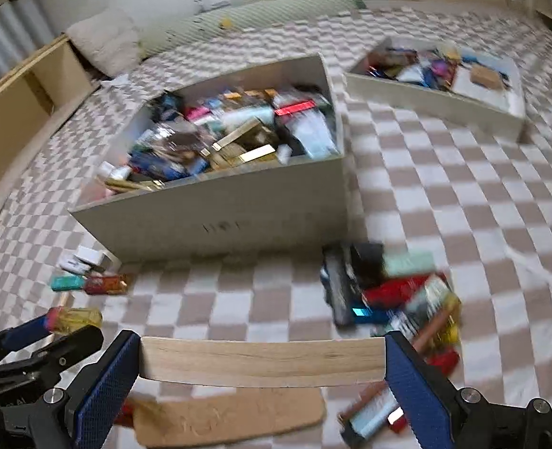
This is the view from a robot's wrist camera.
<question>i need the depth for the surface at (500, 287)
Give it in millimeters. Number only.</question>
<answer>217</answer>
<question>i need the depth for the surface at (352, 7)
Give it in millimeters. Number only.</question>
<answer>849</answer>
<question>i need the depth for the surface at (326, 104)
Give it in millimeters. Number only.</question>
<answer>329</answer>
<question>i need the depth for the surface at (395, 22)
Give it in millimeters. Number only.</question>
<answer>718</answer>
